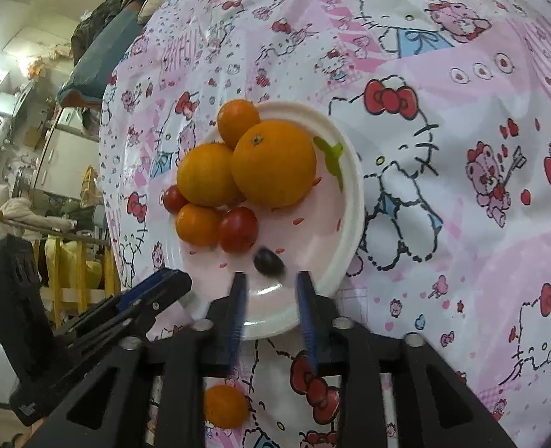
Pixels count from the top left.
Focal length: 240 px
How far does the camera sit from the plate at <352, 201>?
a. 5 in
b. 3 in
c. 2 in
a.
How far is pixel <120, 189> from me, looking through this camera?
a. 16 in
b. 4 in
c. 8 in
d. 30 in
a.
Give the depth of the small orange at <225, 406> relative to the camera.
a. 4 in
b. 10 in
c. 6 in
c.
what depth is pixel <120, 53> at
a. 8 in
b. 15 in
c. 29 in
b.
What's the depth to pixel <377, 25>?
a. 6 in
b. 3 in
a.
